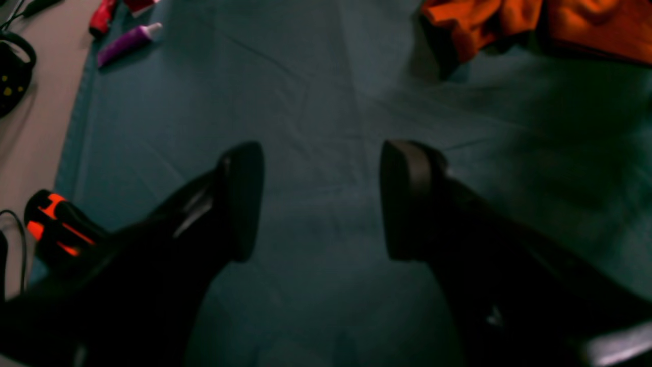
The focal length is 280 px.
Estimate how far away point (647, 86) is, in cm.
19.3
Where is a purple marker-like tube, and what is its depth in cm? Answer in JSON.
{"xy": [139, 36], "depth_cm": 30.5}
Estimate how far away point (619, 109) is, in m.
0.19
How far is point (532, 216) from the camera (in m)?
0.18
